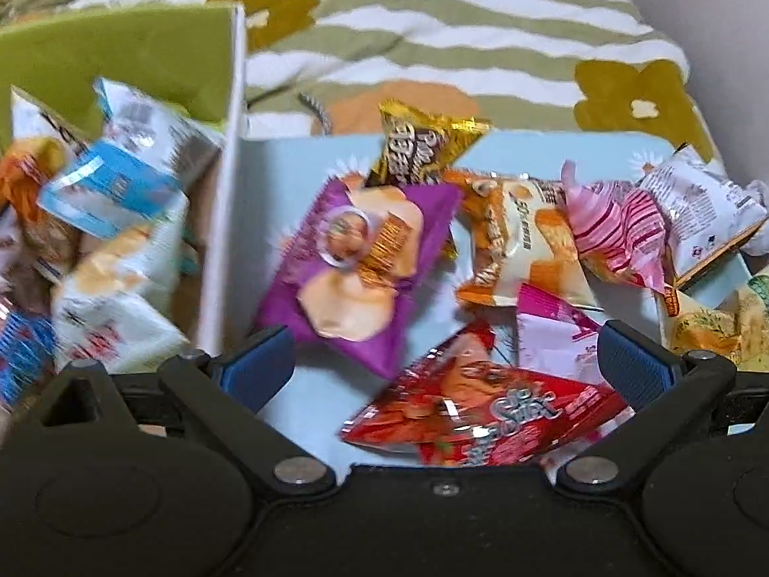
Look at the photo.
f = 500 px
estimated width of the purple bag at pixel (361,250) (centimetres):
7.6
more remote of the purple bag at pixel (361,250) and the grey-white chip bag at pixel (712,213):
grey-white chip bag
camera depth of the box at pixel (184,54) (centimetres):
31.4
